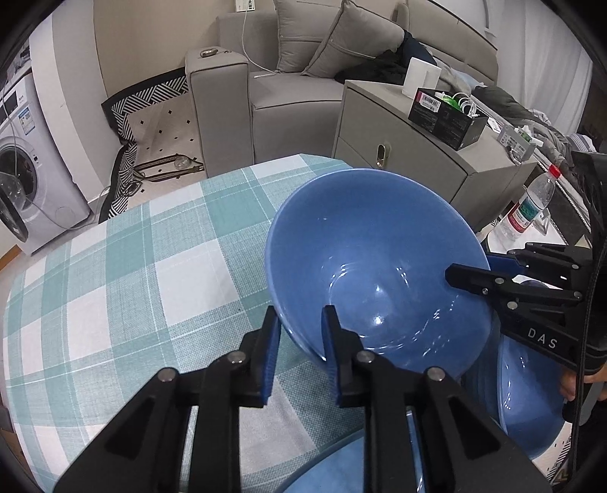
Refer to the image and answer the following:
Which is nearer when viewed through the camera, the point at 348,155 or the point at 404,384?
the point at 404,384

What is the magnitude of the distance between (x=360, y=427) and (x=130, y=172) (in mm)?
1425

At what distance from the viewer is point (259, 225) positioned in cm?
25.4

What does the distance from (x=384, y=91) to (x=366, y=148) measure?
17.1 centimetres

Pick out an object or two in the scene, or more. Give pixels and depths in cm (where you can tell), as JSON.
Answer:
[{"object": "large blue bowl", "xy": [379, 266], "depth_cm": 20.4}, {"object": "water bottle", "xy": [531, 205]}, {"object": "checked tablecloth", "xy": [133, 284], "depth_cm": 20.1}, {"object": "grey sofa", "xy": [266, 83], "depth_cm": 79.1}]

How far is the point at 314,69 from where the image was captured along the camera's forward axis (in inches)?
34.21

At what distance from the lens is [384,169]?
1.730ft

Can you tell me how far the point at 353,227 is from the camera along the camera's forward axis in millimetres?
200

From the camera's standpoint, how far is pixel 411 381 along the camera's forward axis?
67 mm

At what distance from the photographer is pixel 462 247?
0.528 feet

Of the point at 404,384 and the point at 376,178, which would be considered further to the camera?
the point at 376,178

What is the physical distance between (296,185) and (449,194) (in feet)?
0.998

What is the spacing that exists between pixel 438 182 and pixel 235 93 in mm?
617

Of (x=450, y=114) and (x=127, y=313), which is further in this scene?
(x=450, y=114)

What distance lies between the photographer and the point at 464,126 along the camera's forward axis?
0.931ft

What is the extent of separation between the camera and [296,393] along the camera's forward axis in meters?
0.164

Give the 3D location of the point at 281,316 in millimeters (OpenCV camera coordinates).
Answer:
(-10, 31, 111)

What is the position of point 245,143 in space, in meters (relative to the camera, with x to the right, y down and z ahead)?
(-0.203, -0.389, 0.757)
